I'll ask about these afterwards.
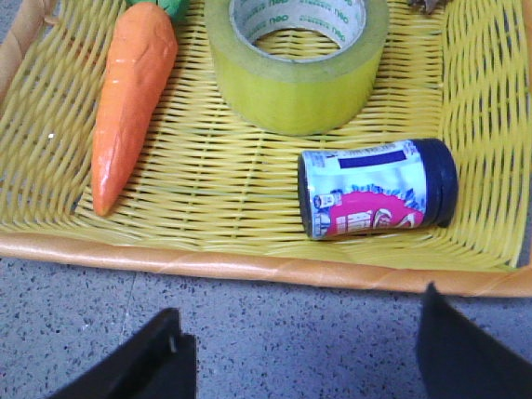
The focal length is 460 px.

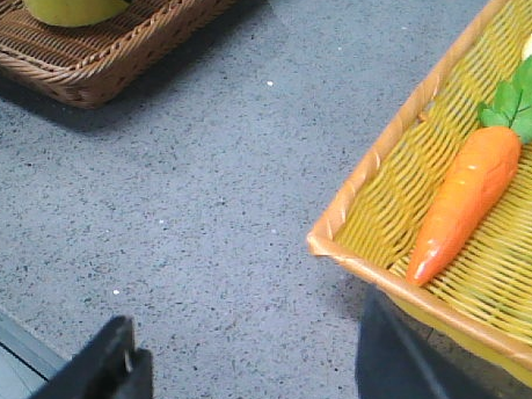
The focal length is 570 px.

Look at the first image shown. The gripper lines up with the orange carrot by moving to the left.
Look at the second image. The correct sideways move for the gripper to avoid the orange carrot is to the left.
